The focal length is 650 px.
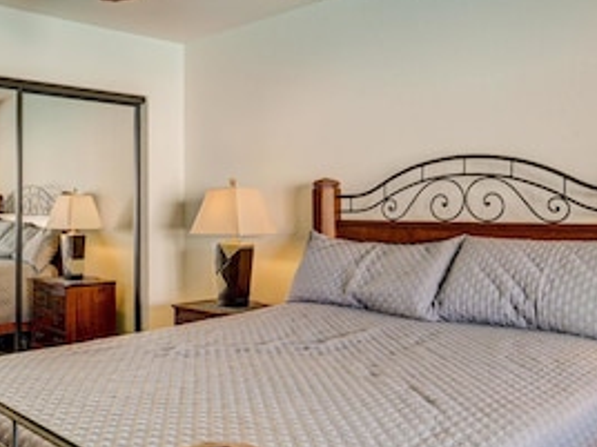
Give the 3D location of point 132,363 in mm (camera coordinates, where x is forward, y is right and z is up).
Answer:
(2014, -533, -443)

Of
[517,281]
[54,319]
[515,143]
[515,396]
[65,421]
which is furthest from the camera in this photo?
[54,319]

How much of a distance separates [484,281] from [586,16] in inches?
49.7

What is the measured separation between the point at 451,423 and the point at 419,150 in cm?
218

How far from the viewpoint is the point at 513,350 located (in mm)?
2283

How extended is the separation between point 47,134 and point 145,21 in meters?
0.98

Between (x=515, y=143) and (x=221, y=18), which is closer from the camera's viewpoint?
(x=515, y=143)

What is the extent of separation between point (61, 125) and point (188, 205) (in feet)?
3.80

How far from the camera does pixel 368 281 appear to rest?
307cm

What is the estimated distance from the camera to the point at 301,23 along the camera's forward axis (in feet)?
13.4

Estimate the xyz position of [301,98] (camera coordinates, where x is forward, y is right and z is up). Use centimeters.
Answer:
(408, 0, 78)

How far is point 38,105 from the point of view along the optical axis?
3908mm

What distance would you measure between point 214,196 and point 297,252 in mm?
626

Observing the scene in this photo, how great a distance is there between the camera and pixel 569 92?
10.1ft

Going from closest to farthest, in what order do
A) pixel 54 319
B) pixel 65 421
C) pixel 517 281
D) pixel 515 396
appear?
pixel 65 421 → pixel 515 396 → pixel 517 281 → pixel 54 319

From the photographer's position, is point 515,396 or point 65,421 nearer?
point 65,421

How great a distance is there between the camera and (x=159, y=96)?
4.65 m

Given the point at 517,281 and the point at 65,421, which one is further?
the point at 517,281

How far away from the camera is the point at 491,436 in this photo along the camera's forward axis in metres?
1.51

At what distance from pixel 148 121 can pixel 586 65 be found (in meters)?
2.78

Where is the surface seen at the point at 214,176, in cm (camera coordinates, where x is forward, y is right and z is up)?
(459, -62, 34)

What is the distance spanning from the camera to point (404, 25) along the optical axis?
3.59m

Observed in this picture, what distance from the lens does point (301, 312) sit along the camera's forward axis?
299 centimetres
